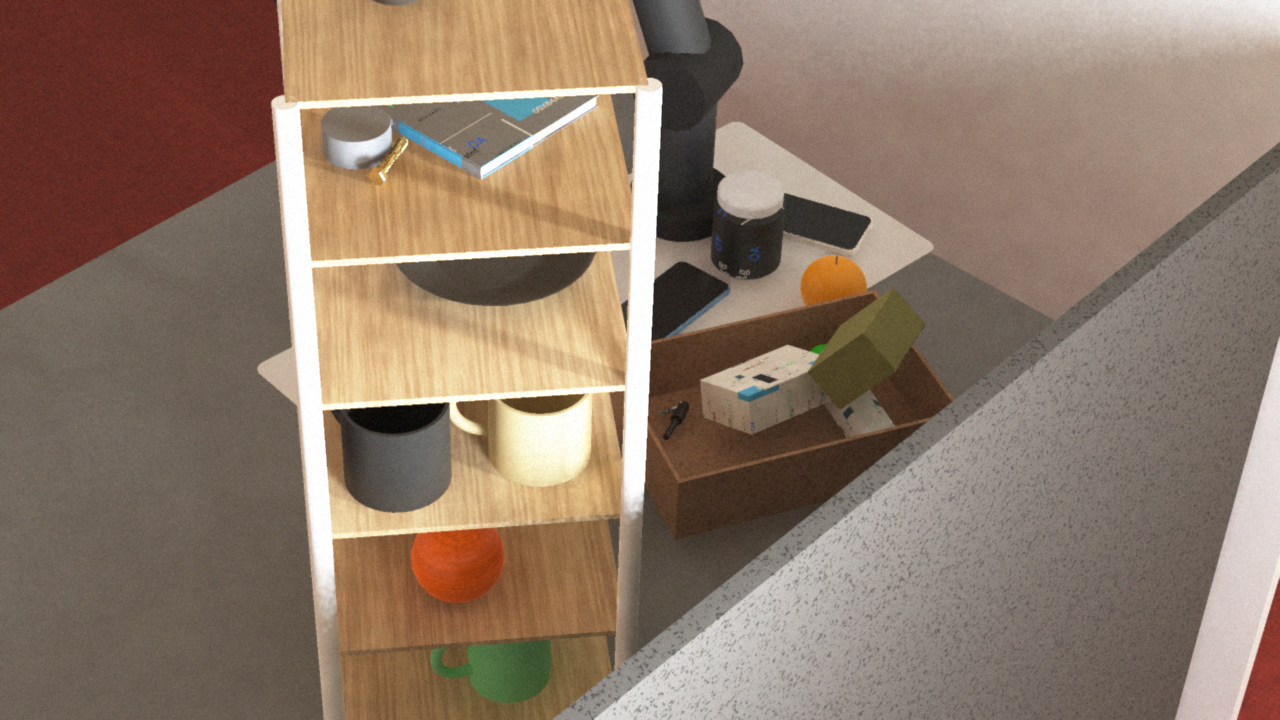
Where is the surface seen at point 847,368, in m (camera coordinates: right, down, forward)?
(0.200, 0.008, 2.266)

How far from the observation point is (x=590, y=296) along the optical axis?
1868 millimetres

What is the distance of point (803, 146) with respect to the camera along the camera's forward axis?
2.951m

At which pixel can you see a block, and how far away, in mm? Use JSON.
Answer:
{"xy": [867, 348], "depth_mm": 2248}

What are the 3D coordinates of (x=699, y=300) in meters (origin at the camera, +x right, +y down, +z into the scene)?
(0.064, -0.064, 2.512)

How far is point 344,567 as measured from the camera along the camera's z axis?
2.011 m

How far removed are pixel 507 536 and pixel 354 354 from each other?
12.05 inches

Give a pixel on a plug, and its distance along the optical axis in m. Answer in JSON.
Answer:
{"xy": [677, 418], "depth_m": 2.356}

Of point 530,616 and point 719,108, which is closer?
point 530,616

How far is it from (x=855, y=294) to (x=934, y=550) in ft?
1.978

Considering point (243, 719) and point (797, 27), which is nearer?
point (243, 719)

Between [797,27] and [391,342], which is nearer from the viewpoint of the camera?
[391,342]

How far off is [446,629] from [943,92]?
3.536 ft

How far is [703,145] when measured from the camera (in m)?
2.549

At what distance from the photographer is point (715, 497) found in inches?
87.87

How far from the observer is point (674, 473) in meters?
2.210

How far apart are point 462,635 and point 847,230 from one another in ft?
2.774

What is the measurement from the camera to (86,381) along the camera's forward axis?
7.858 feet

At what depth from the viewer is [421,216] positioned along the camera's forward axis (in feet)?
5.627
